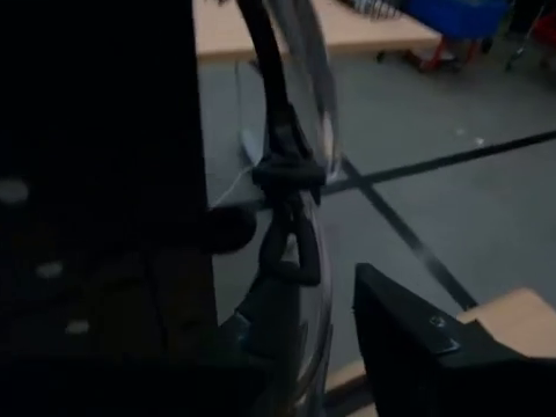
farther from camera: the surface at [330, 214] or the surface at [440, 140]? the surface at [440, 140]
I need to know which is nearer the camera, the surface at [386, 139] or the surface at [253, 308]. the surface at [253, 308]
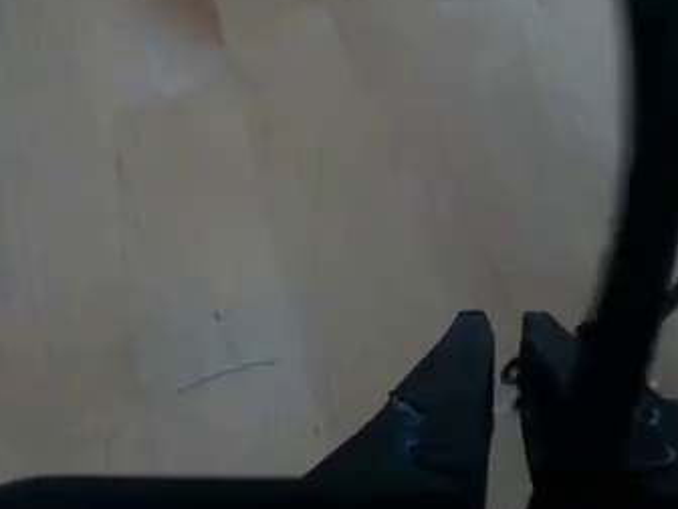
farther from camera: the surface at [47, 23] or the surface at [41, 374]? the surface at [47, 23]
